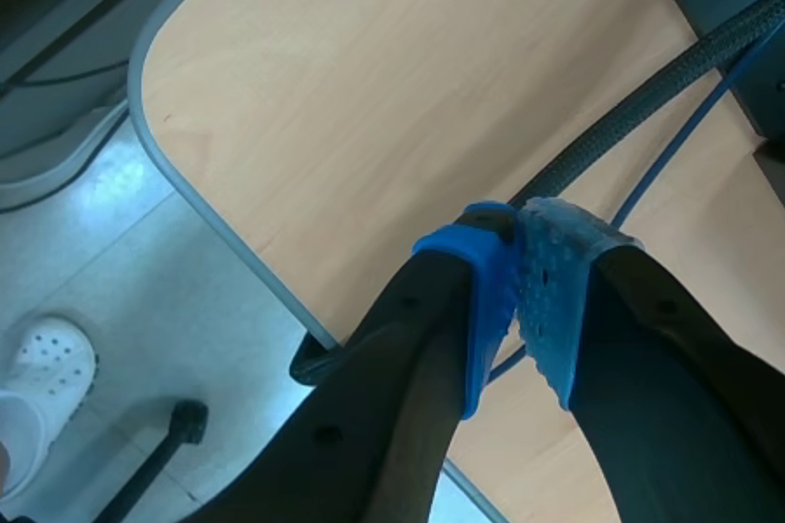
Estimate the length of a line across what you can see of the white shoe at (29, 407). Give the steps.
Actual size: about 10.1 cm
Opposite edges: (0, 389), (62, 428)
Size in pixels = sqrt((62 - 0)^2 + (428 - 389)^2) = 73 px
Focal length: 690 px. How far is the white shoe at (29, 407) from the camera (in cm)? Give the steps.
Depth = focal length * actual size / size in pixels = 690 * 10.1 / 73 = 95.5 cm
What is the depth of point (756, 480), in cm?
6.6
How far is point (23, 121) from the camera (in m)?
0.690
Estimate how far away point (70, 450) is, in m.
1.110
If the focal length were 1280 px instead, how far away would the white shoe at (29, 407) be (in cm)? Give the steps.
Depth = focal length * actual size / size in pixels = 1280 * 10.1 / 73 = 177.1 cm
